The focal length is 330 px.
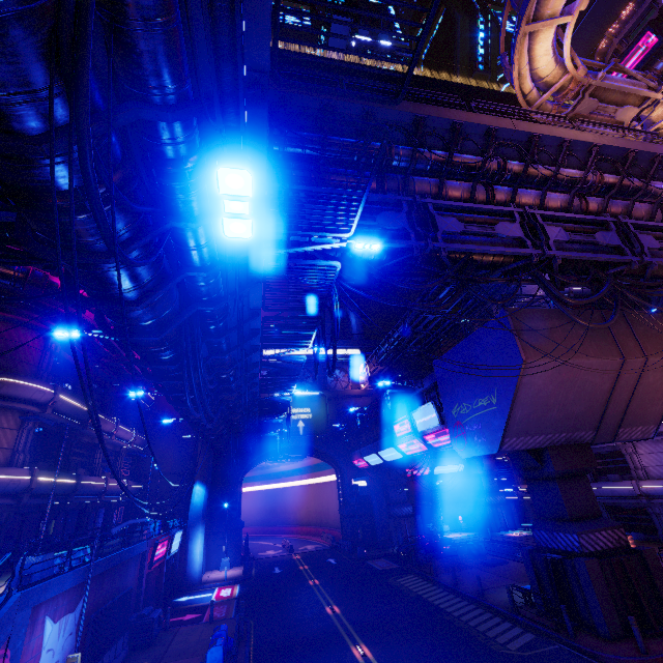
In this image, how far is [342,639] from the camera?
16234 millimetres

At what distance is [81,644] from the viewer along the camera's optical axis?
13.3 meters

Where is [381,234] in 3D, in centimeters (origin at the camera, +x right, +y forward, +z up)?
(186, 1228, 359)

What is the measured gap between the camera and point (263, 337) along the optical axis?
551 inches

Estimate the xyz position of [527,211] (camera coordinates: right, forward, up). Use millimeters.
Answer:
(8156, 13773, 4971)

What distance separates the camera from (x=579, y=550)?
49.9 ft

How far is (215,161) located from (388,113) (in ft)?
39.6

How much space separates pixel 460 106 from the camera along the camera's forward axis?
64875 mm

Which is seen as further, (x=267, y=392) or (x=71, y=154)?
(x=267, y=392)

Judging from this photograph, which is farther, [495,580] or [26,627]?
[495,580]

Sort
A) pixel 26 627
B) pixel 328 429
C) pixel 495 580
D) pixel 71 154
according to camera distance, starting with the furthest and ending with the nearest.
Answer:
pixel 328 429 > pixel 495 580 > pixel 26 627 > pixel 71 154

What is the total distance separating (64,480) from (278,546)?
114 ft

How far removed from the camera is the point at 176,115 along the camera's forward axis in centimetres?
434

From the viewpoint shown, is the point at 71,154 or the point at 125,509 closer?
the point at 71,154

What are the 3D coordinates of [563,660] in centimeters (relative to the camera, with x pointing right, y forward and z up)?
(883, 1264, -1254)

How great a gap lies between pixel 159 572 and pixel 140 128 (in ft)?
98.1

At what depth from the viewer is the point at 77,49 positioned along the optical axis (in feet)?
10.1

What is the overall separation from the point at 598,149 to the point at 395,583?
28.8 m

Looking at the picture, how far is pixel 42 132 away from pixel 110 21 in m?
1.40

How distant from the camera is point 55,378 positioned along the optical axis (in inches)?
869

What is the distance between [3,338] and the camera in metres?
18.5

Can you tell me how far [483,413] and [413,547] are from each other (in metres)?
20.9

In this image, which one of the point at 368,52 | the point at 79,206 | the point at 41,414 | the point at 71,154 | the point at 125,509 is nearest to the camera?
the point at 71,154
